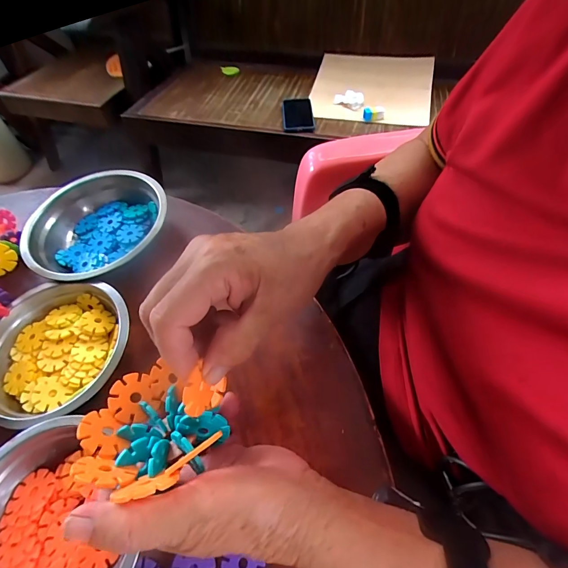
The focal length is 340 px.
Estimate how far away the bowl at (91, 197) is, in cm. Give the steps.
Edge pixels: (23, 261), (163, 190)
Physical span ≈ 18.6 cm
Span in the image = sqrt((163 - 23)^2 + (261 - 190)^2) = 157 px
Distance from the camera = focal length * physical span / span in the image = 340 * 18.6 / 157 = 40.3 cm
